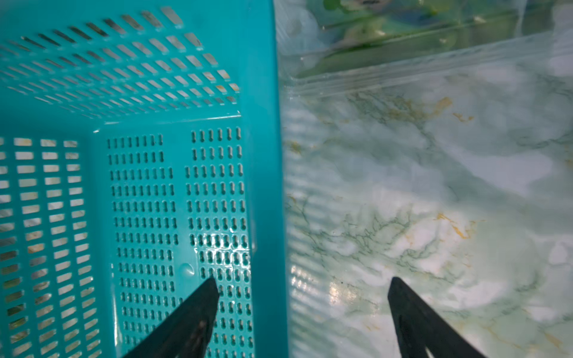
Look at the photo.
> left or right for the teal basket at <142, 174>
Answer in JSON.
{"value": "left"}
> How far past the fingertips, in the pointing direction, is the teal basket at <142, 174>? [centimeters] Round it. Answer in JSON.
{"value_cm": 11}
